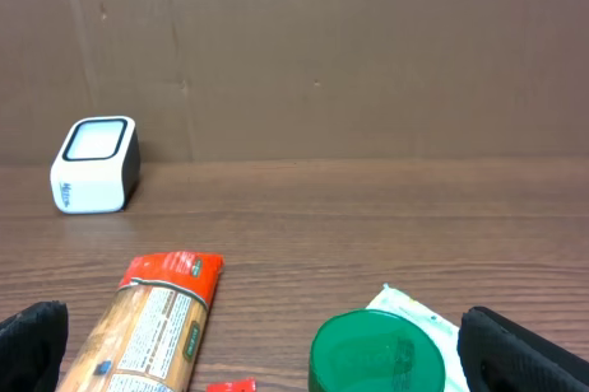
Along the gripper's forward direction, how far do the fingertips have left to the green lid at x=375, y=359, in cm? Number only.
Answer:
7.1
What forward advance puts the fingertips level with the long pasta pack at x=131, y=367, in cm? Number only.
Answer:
11.5
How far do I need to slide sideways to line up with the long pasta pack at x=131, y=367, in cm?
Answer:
left: 8.4
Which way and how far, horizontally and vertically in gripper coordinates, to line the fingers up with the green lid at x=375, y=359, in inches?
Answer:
right: 2.1, then down: 3.6
